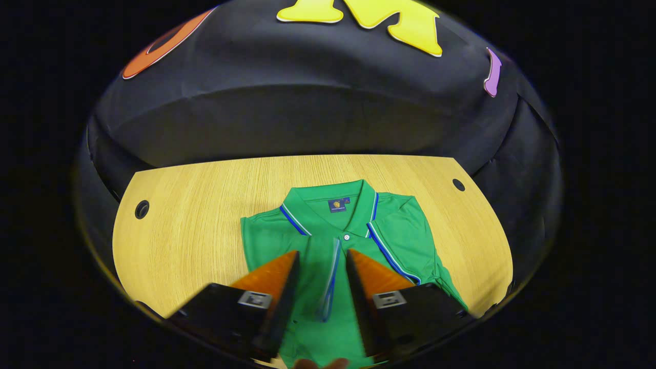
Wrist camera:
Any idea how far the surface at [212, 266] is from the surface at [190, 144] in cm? 28.2 centimetres.
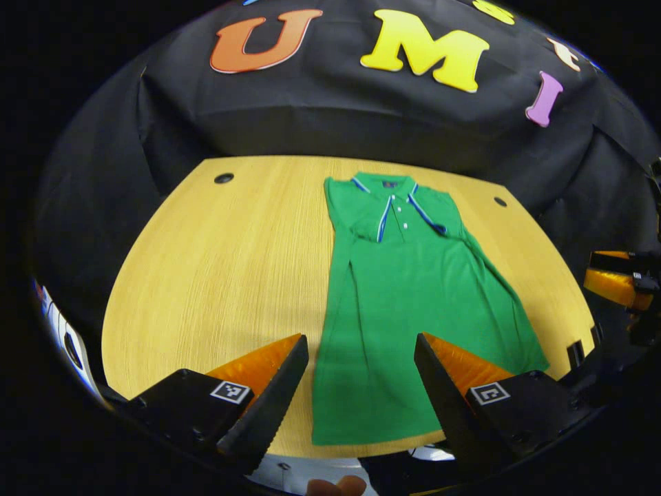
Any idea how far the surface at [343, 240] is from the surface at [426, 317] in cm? 18.9 centimetres.
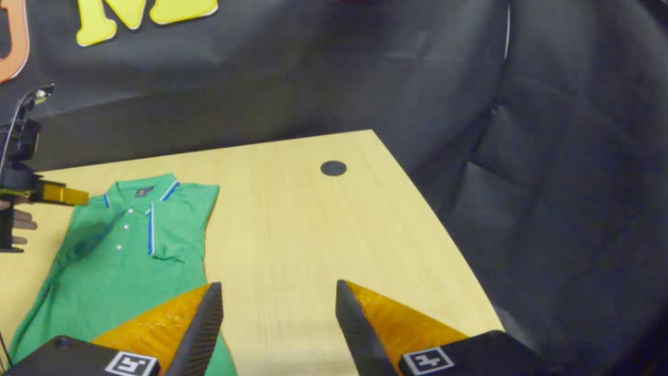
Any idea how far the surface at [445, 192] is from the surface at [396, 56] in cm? 50.5 centimetres.
